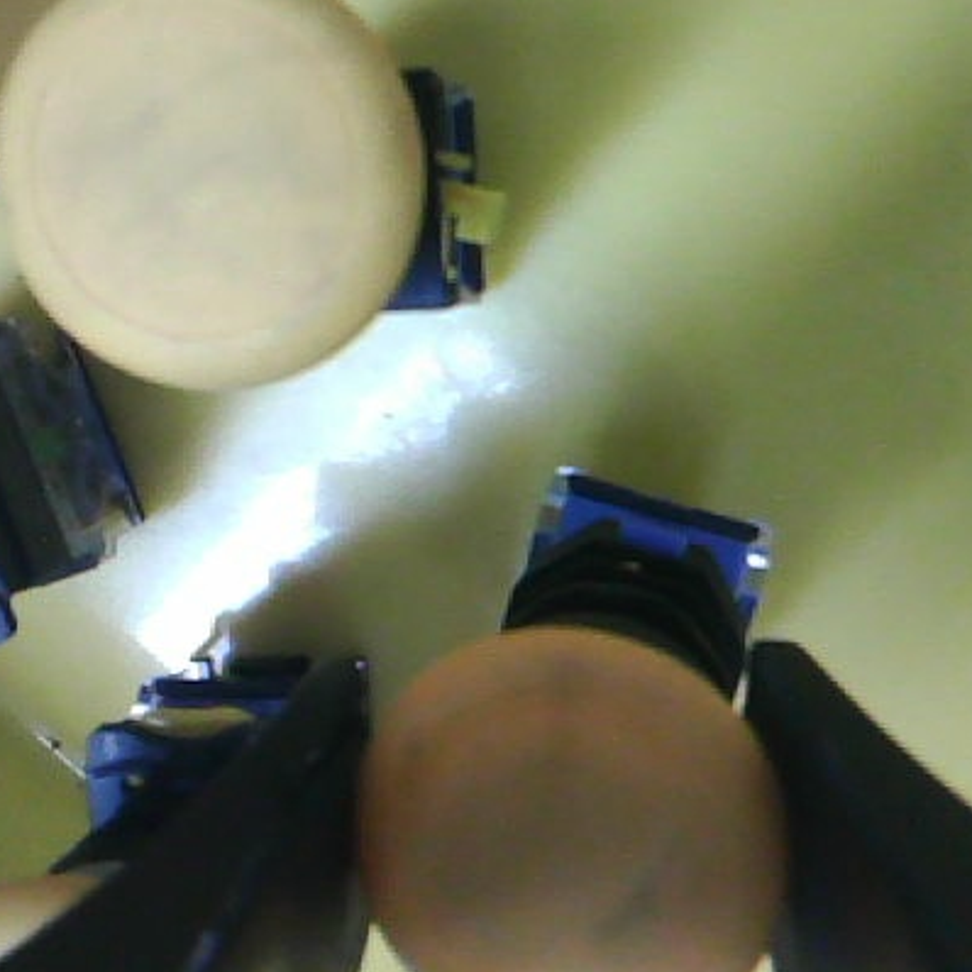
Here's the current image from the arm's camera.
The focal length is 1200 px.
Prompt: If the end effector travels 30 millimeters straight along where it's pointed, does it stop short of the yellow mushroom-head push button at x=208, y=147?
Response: nope

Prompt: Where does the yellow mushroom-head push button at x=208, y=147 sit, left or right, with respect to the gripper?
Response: Left!

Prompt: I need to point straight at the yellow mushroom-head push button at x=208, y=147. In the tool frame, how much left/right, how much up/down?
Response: Left: 34 millimeters, then up: 55 millimeters

